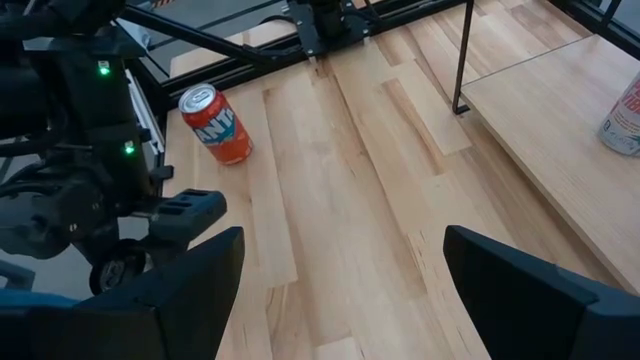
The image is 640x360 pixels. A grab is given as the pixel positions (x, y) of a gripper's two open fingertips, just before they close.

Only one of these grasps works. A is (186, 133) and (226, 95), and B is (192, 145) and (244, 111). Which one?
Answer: A

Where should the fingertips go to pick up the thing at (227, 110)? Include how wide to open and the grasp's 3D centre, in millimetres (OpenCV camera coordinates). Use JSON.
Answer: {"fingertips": [[183, 131], [233, 98]], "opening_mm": 85, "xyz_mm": [-157, -96, 462]}

